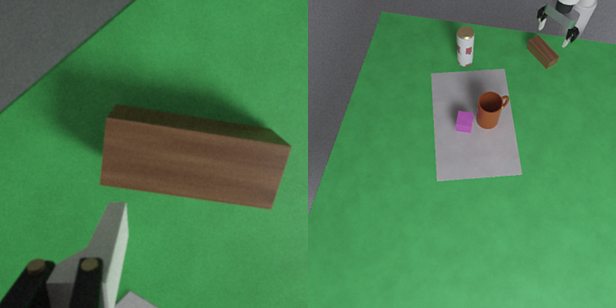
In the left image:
farthest of the spot at pixel (161, 279) and the block at (192, 157) - The spot at pixel (161, 279).
the spot at pixel (139, 302) distance from lens - 26.5 centimetres.
spatial distance the spot at pixel (83, 159) to the block at (192, 157) - 8.7 centimetres.
distance from camera to the spot at pixel (11, 14) - 103.6 centimetres.
depth at the spot at pixel (157, 280) - 25.7 centimetres.
estimated depth of the spot at pixel (237, 11) - 17.2 centimetres.
